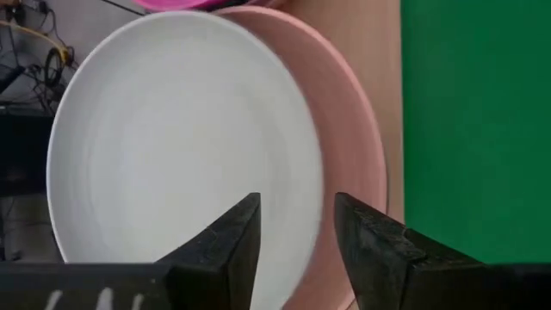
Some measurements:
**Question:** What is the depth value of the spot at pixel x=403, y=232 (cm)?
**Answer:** 6.9

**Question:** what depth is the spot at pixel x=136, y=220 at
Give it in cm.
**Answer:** 19.7

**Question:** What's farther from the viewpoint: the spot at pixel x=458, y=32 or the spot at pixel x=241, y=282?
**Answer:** spot at pixel x=458, y=32

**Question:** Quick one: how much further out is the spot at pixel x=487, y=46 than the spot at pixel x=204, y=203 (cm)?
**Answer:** 7.9

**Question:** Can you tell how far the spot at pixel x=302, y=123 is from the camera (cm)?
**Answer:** 14.3

